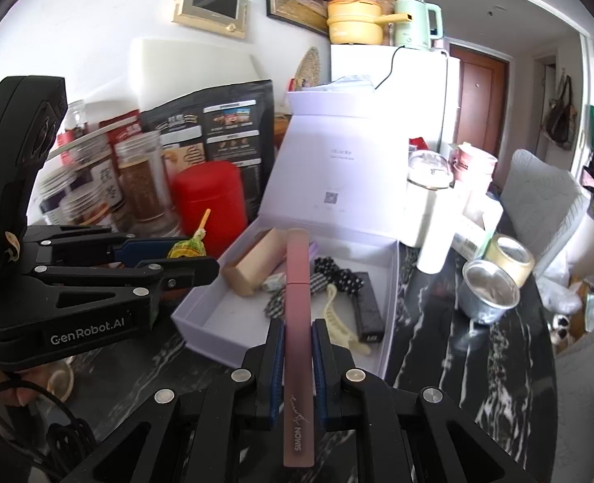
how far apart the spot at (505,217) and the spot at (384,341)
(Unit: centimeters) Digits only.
62.1
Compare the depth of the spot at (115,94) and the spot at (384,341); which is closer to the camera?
spot at (384,341)
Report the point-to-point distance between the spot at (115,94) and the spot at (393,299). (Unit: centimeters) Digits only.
54.3
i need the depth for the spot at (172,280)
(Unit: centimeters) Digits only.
11.9
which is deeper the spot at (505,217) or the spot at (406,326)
spot at (505,217)
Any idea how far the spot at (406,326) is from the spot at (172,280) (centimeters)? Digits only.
27.7
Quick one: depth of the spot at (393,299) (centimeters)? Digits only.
26.0
